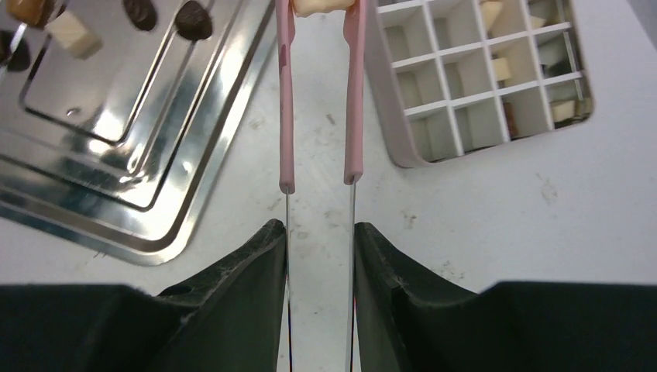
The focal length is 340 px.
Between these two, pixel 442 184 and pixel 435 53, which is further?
pixel 442 184

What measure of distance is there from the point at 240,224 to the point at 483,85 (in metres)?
0.25

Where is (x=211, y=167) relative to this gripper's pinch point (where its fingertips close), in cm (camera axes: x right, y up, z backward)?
(-9.8, 3.4, -14.9)

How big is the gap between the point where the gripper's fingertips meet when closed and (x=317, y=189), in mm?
171

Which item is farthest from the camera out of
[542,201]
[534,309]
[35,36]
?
[542,201]

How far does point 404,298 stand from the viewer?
0.204ft

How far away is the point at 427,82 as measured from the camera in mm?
302

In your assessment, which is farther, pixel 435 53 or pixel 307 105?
pixel 307 105

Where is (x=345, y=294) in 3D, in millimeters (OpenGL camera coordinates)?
(19, -105, -324)

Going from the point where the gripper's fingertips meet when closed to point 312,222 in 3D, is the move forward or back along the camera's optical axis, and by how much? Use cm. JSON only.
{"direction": "forward", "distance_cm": 16.9}

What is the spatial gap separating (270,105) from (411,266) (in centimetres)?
25.2

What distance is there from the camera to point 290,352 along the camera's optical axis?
0.32m

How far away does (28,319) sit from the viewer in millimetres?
31

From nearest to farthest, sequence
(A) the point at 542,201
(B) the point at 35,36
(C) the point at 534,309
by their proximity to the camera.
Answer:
(C) the point at 534,309 → (B) the point at 35,36 → (A) the point at 542,201

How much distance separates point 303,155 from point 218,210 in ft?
0.30

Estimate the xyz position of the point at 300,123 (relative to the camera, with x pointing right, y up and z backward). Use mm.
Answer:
(-24, 58, -317)

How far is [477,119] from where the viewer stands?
0.32 metres

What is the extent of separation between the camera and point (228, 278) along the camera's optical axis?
0.08 metres

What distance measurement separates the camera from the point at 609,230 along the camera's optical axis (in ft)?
1.21

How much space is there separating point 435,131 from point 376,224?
10.4 cm

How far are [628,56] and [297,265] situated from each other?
43.1cm

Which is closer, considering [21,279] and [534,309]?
[534,309]

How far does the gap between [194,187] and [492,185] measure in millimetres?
294

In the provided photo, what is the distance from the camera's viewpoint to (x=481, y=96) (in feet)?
0.95

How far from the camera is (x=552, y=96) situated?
1.056ft

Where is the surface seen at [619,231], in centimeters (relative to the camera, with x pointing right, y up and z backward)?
(32.9, -5.1, -37.2)

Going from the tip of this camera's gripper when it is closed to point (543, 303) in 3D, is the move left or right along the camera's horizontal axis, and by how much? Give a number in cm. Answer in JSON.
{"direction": "right", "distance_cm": 2.4}
